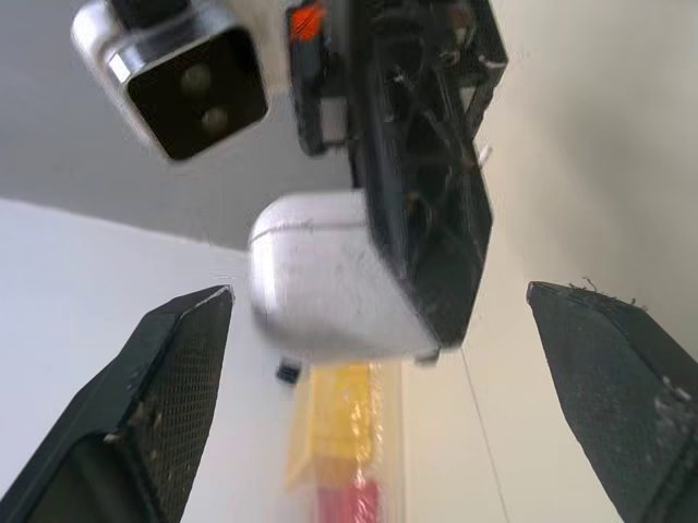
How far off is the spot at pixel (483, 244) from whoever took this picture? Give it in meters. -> 0.090 meters, roughly.
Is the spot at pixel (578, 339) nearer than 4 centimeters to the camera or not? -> No
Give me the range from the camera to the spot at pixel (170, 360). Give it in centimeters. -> The spot at pixel (170, 360) sits about 6.8 centimeters away.
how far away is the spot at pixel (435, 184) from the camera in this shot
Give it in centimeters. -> I'd say 8.6 centimeters.
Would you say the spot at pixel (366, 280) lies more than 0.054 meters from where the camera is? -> Yes
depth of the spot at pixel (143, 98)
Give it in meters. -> About 0.114 meters from the camera.
